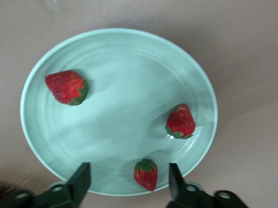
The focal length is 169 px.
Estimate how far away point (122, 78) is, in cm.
17.2
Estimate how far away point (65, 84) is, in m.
0.15
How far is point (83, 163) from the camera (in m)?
0.15
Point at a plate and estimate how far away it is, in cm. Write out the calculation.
Pixel: (118, 51)
Edges: (20, 112), (217, 112)
Size in pixels = 217 - 20 = 197 px
Real size ≈ 19.0 cm
Distance from the camera = focal length · real size / size in pixels = 169 · 19.0 / 197 = 16.3 cm
